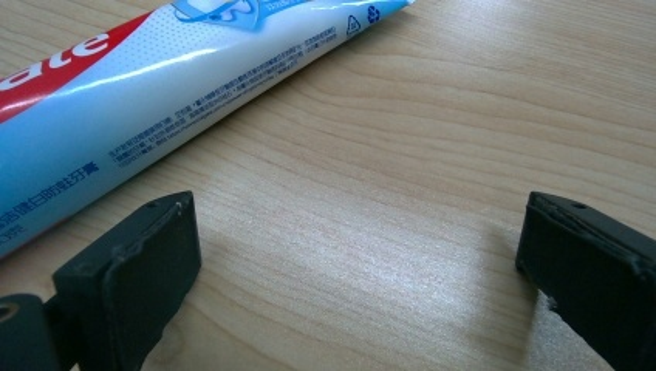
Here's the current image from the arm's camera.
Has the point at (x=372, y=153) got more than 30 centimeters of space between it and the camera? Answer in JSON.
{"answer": false}

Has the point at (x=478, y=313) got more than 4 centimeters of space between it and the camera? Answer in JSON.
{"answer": true}

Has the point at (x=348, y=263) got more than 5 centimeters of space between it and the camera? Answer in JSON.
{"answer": true}

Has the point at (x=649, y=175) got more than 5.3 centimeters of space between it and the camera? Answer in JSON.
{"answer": true}

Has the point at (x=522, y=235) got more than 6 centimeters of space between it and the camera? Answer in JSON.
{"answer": true}

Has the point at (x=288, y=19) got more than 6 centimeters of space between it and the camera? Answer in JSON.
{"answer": true}

